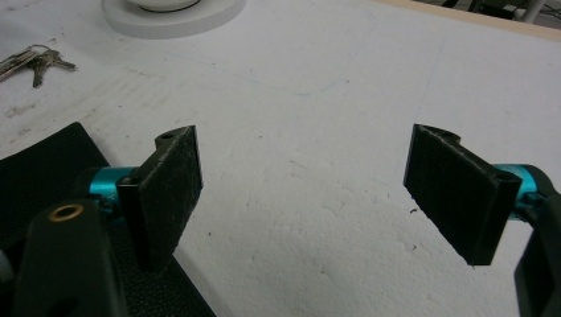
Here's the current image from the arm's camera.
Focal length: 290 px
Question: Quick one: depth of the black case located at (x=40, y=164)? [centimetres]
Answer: about 18.0 centimetres

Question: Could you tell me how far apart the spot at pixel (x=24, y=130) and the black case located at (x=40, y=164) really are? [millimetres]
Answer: about 69 millimetres

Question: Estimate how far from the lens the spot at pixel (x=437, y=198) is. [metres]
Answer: about 0.092 metres

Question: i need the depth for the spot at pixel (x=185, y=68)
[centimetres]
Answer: about 26.8 centimetres

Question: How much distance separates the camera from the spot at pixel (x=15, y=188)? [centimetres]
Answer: about 17.1 centimetres

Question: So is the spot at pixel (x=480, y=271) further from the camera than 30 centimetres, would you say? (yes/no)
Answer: no

